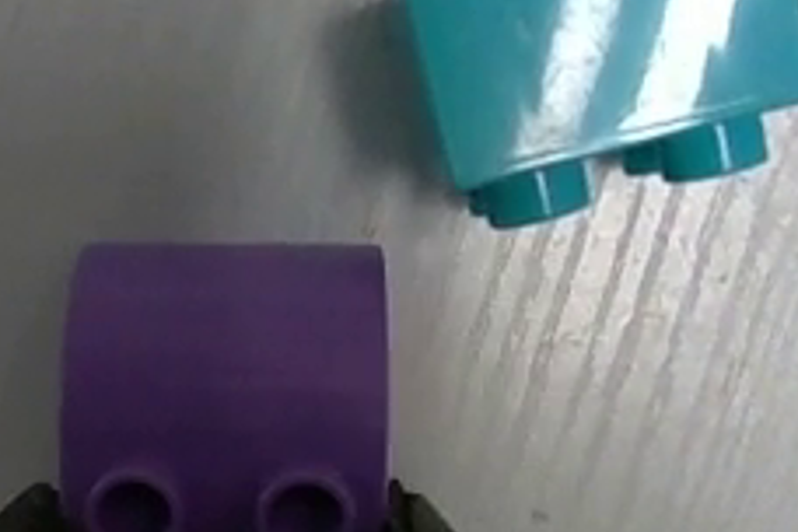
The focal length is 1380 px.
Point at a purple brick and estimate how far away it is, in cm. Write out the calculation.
Pixel: (222, 365)
Edges: (71, 530), (383, 530)
Size in pixels = 383 - 71 = 312 px
True size ≈ 2.9 cm
Distance from the camera = focal length · true size / size in pixels = 1380 · 2.9 / 312 = 12.8 cm
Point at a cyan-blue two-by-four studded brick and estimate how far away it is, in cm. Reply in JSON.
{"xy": [642, 33], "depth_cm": 11.1}
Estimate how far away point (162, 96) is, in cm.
14.4
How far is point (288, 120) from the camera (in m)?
0.144
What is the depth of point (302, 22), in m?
0.142
